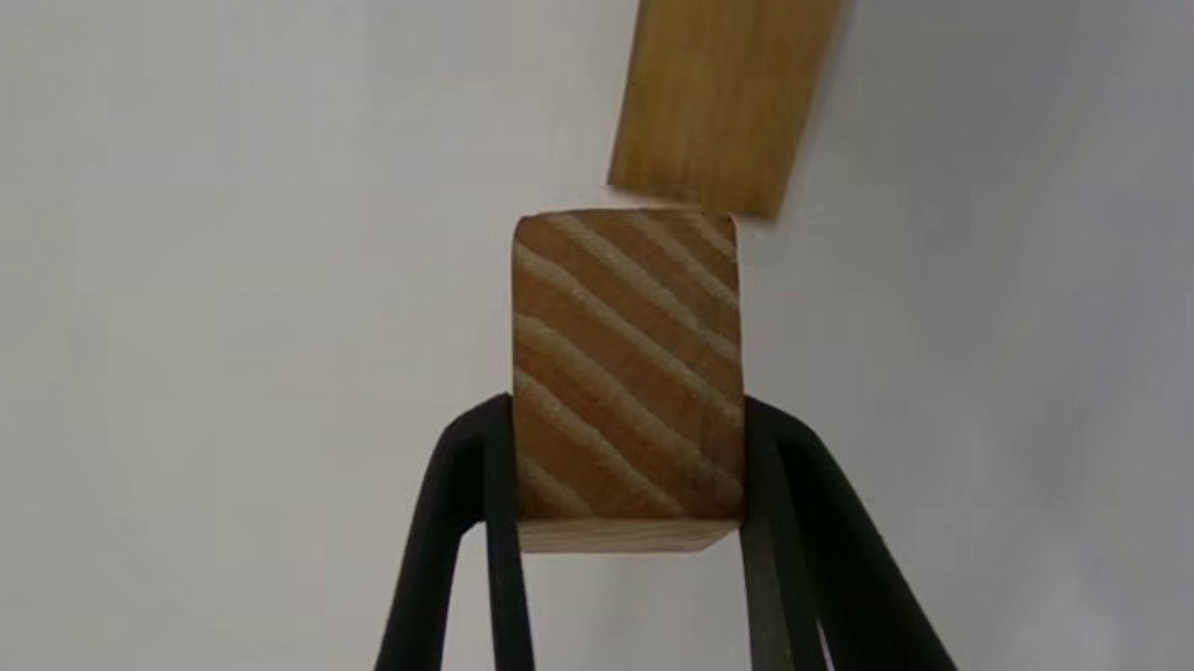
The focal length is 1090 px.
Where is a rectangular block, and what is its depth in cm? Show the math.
Pixel: (624, 367)
Endpoints: (512, 378), (742, 378)
Size in the image = 742 - 512 = 230 px
Real size ~ 2.5 cm
Depth = focal length * real size / size in the image = 1090 * 2.5 / 230 = 11.8 cm
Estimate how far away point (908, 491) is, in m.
0.26
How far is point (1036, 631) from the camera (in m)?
0.27
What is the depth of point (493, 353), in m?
0.25
